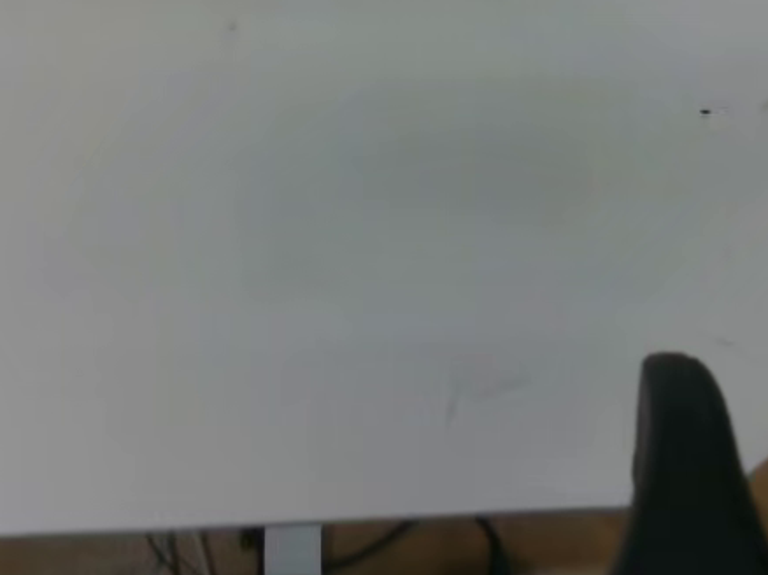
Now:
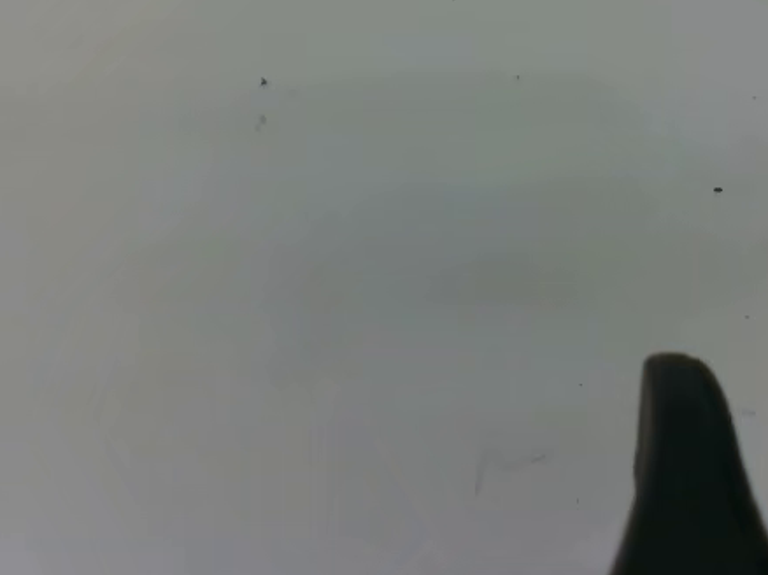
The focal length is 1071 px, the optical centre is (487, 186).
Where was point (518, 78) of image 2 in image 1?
out of view
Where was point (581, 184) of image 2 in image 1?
[564, 106]
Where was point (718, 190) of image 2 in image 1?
[705, 112]
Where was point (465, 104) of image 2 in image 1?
[445, 18]
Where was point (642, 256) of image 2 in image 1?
[624, 183]
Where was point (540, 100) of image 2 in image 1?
[524, 16]
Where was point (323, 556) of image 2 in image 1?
[294, 480]
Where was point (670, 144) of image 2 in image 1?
[657, 66]
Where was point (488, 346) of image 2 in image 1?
[464, 271]
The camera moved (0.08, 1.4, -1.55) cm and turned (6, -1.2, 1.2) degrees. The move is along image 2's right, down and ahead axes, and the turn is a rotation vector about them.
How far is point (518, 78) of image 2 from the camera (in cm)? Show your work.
Same point in image 1: out of view, so can't triangulate
Depth by eye ≈ 49.5 cm
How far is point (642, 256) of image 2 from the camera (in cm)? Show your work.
Same point in image 1: (624, 183)
Lens distortion: small
Without the rotation = (624, 183) rotated by (-6, 1.2, -1.2) degrees = (649, 293)
Parallax in y = 293 - 256 = 37 px
Pixels from centre = 293 - 186 = 107 px
Depth = (focal length · move down - pixels from centre · move ahead) / parallax = (1071 · 1.4 - 107 · (-1.55)) / 37 = (1499.4 - (-165.85)) / 37 = 1665.25 / 37 = 45.0 cm
